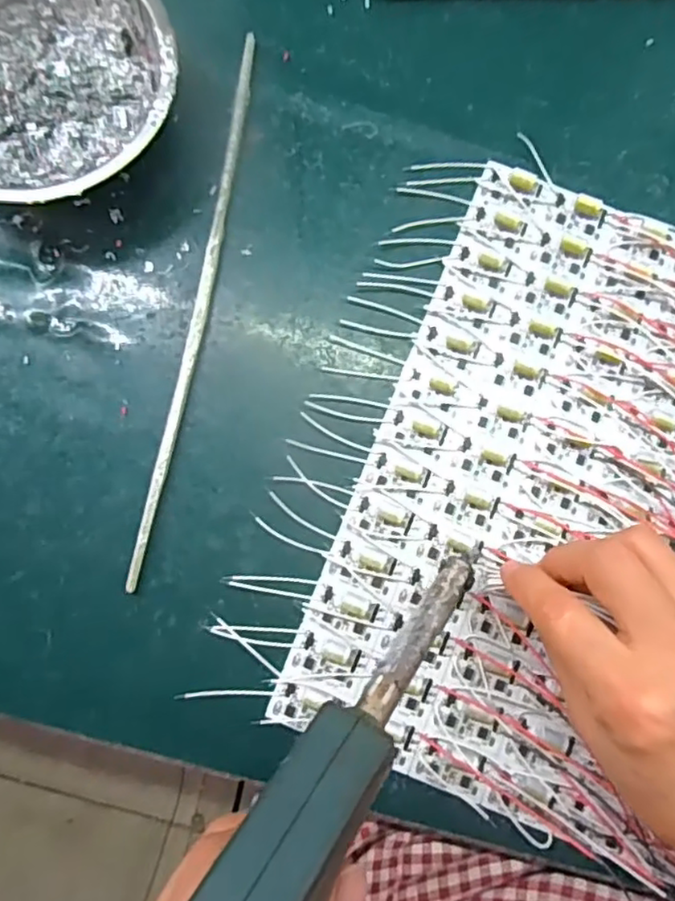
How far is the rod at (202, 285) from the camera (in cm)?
30.7
